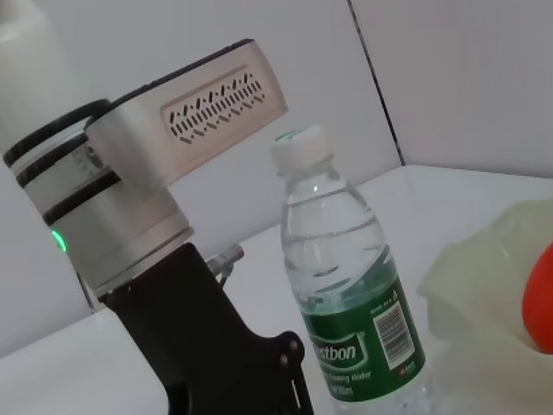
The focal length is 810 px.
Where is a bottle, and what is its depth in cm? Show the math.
Position in the image: (348, 284)
Endpoints: (294, 294), (393, 261)
Size in the image = √((393 - 294)² + (294 - 261)²) = 104 px
Real size ≈ 5.9 cm
Depth = focal length · real size / size in the image = 810 · 5.9 / 104 = 46.0 cm
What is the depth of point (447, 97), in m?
0.922
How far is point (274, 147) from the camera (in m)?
0.444
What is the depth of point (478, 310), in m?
0.519
